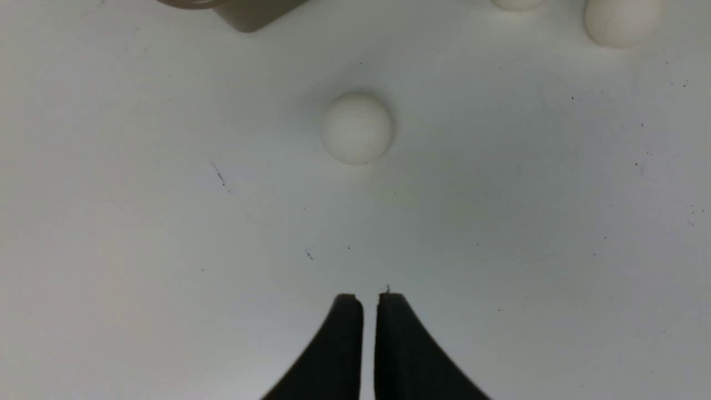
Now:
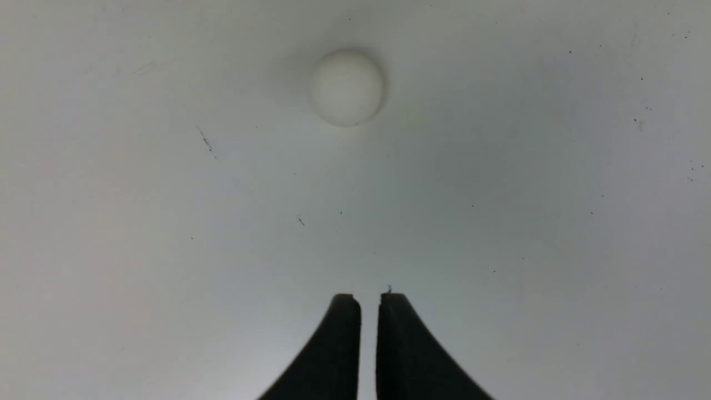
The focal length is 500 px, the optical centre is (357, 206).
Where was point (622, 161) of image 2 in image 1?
[624, 205]
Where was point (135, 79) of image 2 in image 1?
[154, 115]
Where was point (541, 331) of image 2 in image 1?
[544, 372]
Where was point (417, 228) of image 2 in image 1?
[423, 266]
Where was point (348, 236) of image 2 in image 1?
[355, 273]
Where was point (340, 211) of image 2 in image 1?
[347, 247]
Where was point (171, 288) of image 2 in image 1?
[180, 320]
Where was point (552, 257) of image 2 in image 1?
[555, 298]
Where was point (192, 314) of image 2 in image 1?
[199, 346]
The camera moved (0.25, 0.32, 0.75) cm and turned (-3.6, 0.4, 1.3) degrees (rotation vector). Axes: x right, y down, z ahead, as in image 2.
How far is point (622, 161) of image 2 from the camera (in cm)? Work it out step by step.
Match in image 1: (624, 205)
Lens distortion: small
With the camera's turn undone = (624, 205) rotated by (3.6, -0.4, -1.3) degrees = (620, 168)
Parallax in y = 168 - 161 = 7 px, too small to triangulate
Depth by eye ~ 29.0 cm
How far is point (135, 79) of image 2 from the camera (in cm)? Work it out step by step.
Match in image 1: (154, 115)
Lens distortion: small
With the camera's turn undone = (154, 115) rotated by (3.6, -0.4, -1.3) degrees = (145, 87)
Parallax in x = 145 - 135 = 10 px
Pixels from centre = 145 - 357 = -212 px
Depth = (focal length * move right - pixels from centre * move ahead) / parallax = (500 * 0.25 - (-212) * 0.75) / 10 = (125 - (-159)) / 10 = 284 / 10 = 28.4 cm
